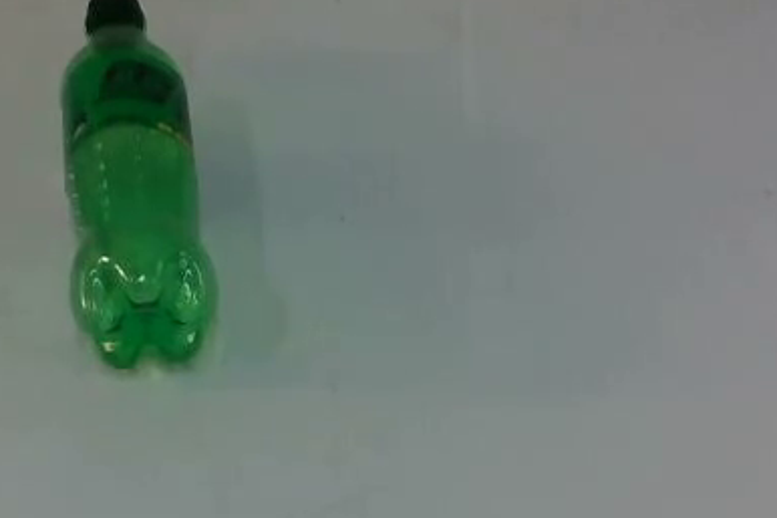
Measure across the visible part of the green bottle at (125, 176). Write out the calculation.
Physical span ≈ 5.8 cm
Opposite edges: (66, 180), (195, 173)
Span in pixels = sqrt((195 - 66)^2 + (180 - 173)^2) = 129 px
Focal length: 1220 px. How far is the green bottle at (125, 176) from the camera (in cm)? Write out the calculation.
Depth = focal length * physical span / span in pixels = 1220 * 5.8 / 129 = 54.9 cm
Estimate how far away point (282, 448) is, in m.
0.495
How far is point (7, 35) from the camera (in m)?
0.694
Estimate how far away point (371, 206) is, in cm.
58.9
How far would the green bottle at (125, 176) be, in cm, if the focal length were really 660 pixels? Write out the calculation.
Depth = focal length * physical span / span in pixels = 660 * 5.8 / 129 = 29.7 cm
